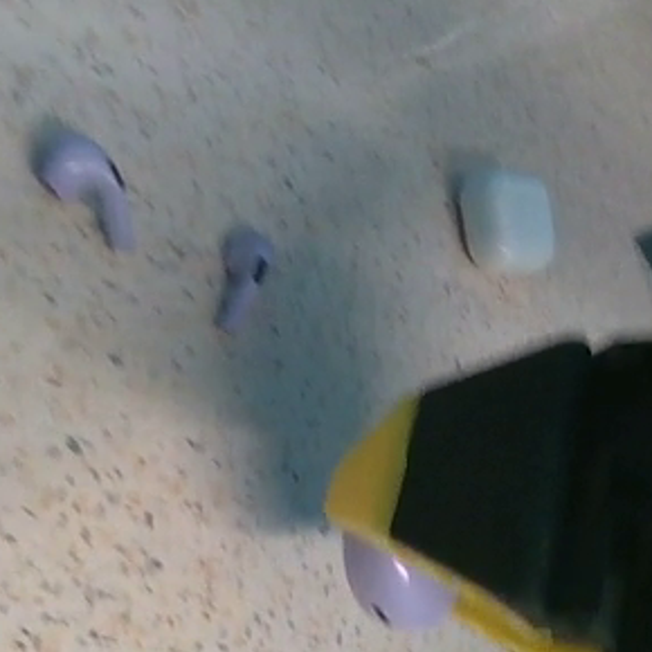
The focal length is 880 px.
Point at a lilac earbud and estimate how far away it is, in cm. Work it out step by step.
Position in the image: (75, 167)
Endpoints: (48, 142), (131, 224)
Size in pixels = √((131 − 48)² + (224 − 142)²) = 117 px
True size ≈ 2.8 cm
Distance from the camera = focal length × true size / size in pixels = 880 × 2.8 / 117 = 21.1 cm
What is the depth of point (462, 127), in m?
0.385
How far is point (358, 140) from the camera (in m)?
0.323
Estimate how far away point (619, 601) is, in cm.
16.7
